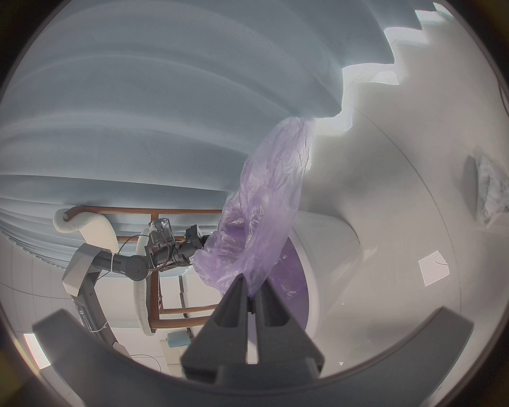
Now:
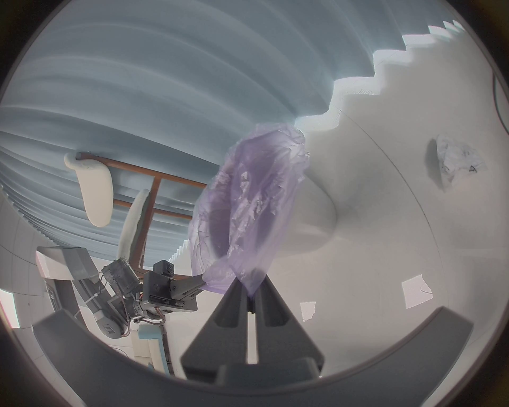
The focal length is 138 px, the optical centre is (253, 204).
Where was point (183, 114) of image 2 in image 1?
[161, 144]
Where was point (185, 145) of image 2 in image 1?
[173, 180]
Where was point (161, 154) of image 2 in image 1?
[151, 190]
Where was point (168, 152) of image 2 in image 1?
[158, 186]
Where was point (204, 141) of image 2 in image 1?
[194, 170]
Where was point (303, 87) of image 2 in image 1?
[309, 86]
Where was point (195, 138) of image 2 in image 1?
[183, 169]
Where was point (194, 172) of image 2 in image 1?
[191, 200]
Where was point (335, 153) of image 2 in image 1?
[356, 168]
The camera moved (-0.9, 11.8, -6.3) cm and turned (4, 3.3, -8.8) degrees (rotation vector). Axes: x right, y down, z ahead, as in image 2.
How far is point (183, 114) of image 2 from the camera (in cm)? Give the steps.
Same point in image 1: (161, 144)
Lens distortion: too large to triangulate
Depth ≈ 36.2 cm
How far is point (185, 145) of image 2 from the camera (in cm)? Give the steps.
Same point in image 1: (173, 180)
Lens distortion: too large to triangulate
Depth ≈ 41.0 cm
